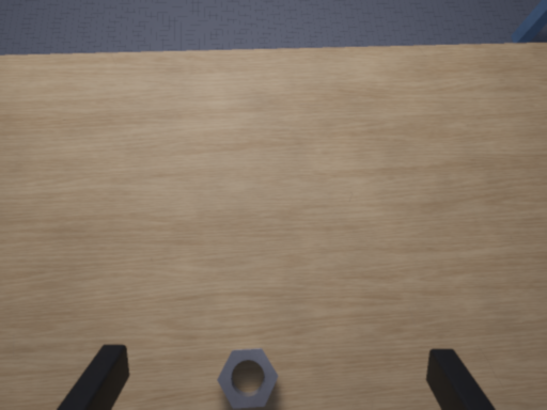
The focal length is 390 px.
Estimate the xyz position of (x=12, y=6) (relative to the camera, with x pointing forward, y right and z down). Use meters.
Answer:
(1.285, -0.862, -0.654)

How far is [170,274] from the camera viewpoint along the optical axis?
0.322 meters

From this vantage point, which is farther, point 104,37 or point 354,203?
point 104,37

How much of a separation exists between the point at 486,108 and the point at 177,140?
1.000 ft

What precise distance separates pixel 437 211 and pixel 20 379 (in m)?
0.364

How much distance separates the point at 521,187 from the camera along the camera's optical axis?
1.192ft

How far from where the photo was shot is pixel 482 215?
0.352m

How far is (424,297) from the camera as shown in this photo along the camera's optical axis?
326 millimetres

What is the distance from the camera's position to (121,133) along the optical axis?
36.0cm

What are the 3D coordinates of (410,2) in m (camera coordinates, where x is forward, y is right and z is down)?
(1.378, 0.486, -0.716)

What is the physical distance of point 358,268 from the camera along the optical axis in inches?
13.04

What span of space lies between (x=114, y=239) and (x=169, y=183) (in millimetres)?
66

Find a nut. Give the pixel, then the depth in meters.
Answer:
(245, 396), 0.277 meters

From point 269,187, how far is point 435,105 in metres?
0.188

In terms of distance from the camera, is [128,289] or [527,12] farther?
[527,12]

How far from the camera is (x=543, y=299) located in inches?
13.02

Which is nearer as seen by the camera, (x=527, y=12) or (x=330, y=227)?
(x=330, y=227)

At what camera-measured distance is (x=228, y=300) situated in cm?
31.7
